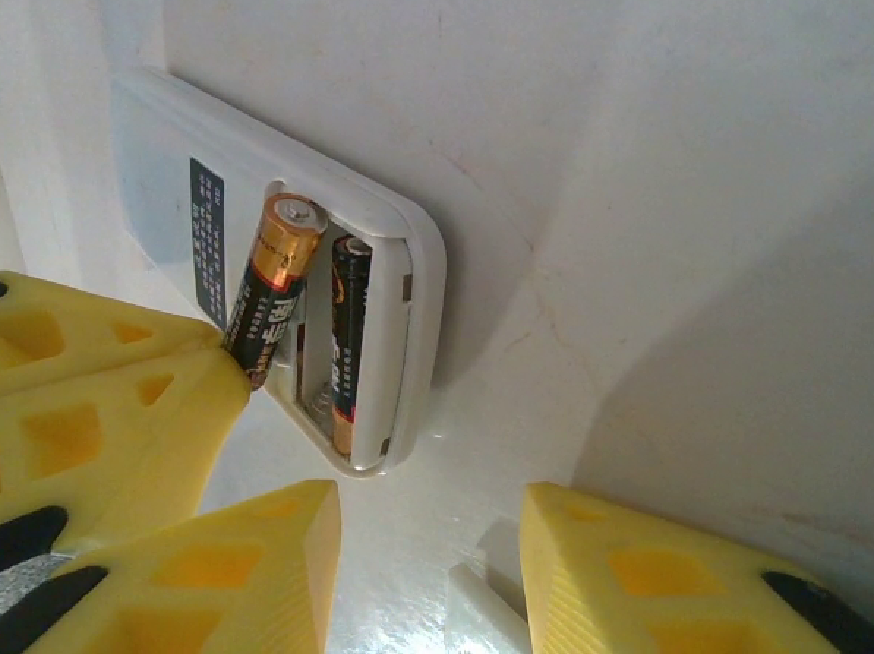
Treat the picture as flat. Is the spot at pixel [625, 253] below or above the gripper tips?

The spot at pixel [625, 253] appears above the gripper tips in the picture.

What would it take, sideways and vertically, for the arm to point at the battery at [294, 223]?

It needs 2.2cm to the left and 4.2cm up.

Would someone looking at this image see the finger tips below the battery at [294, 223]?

Yes.

